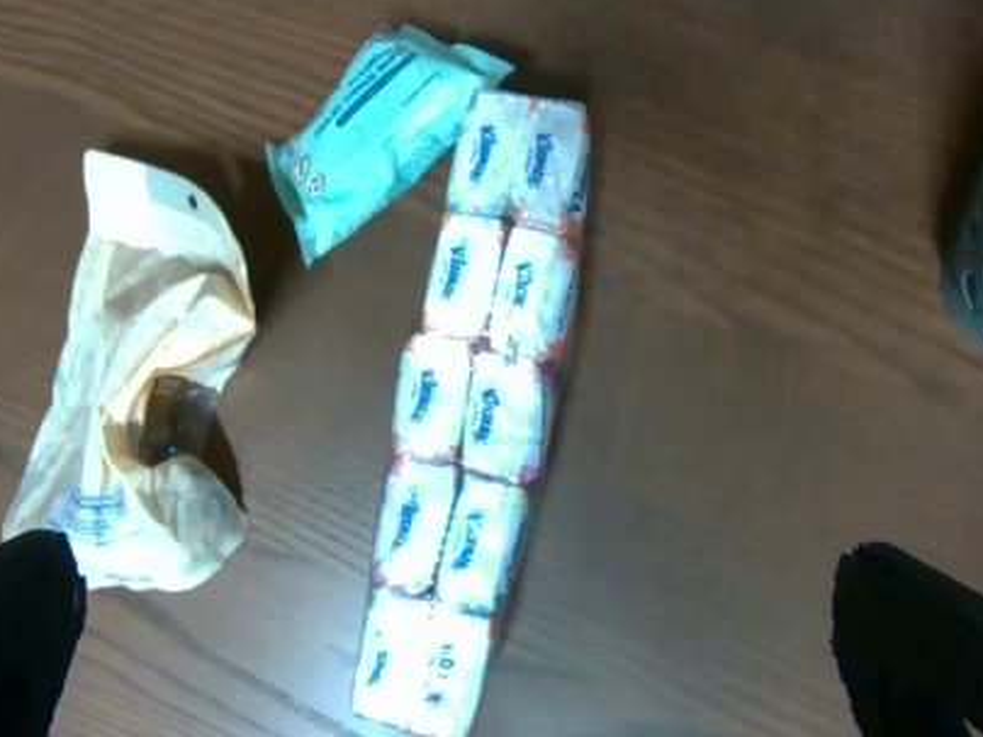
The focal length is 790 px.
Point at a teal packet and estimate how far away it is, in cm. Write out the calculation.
Pixel: (383, 132)
Endpoints: (293, 216), (455, 45)
Apparent size = √((455 - 293)² + (216 - 45)²) = 236 px
Actual size ≈ 11.2 cm
Distance from the camera = focal length · actual size / apparent size = 790 · 11.2 / 236 = 37.5 cm
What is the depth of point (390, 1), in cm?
42.2
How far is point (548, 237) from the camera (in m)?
0.332
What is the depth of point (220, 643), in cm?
40.1
